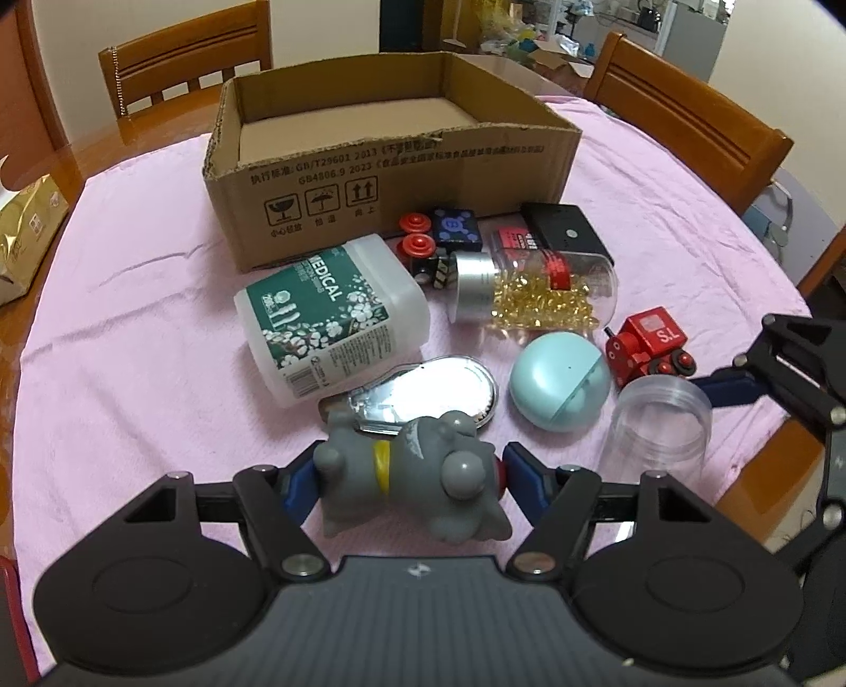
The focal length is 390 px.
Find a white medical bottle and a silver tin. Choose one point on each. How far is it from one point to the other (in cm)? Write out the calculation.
White medical bottle: at (332, 318), depth ≈ 17.0 cm
Silver tin: at (423, 391), depth ≈ 18.7 cm
Offset in the image plane ≈ 5.2 cm
Depth offset = 18.7 - 17.0 = 1.7 cm
Straight-line distance = √(offset in the image plane² + depth offset²) = √(5.2² + 1.7²) = 5.5 cm
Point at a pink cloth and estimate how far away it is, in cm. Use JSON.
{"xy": [132, 370], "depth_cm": 19.1}
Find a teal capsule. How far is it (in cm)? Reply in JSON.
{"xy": [560, 380], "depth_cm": 18.3}
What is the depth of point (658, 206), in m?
0.322
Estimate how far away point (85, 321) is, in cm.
20.7
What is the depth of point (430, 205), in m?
0.249
